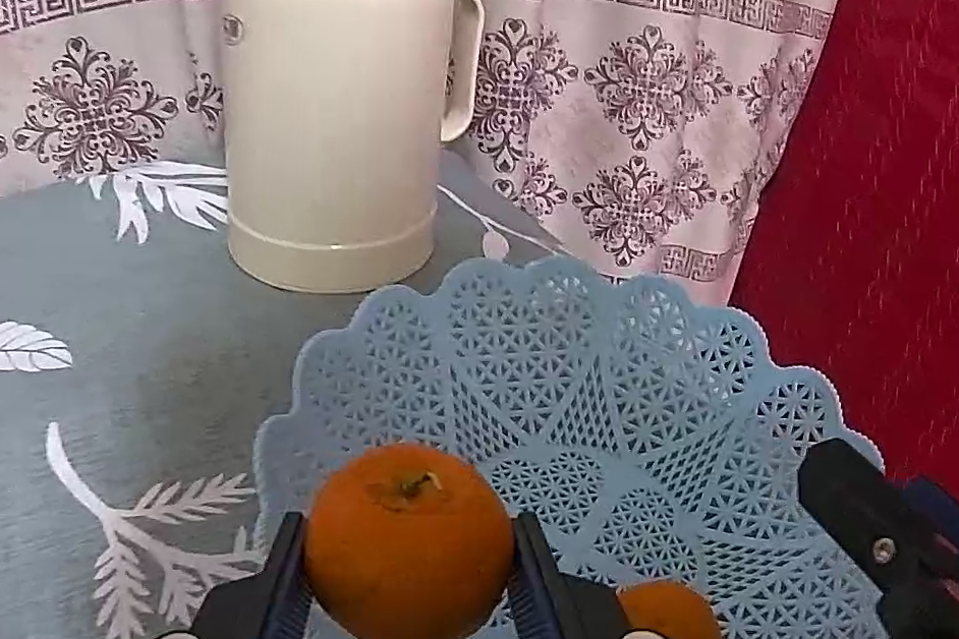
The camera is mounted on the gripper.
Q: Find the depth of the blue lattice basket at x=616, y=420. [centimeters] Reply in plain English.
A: The blue lattice basket at x=616, y=420 has a depth from the camera of 25.7 centimeters.
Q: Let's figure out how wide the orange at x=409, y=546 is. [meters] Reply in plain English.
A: A gripper closing on the orange at x=409, y=546 needs an opening of about 0.037 meters.
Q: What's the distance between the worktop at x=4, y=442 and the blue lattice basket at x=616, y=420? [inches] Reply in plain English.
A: The estimated distance from the blue lattice basket at x=616, y=420 to the worktop at x=4, y=442 is 10.5 inches.
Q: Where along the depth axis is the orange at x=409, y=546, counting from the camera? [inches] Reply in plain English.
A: From where the picture was taken, the orange at x=409, y=546 is about 3.9 inches away.
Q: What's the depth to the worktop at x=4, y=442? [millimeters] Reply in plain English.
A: In this image, the depth of the worktop at x=4, y=442 is roughly 234 millimeters.
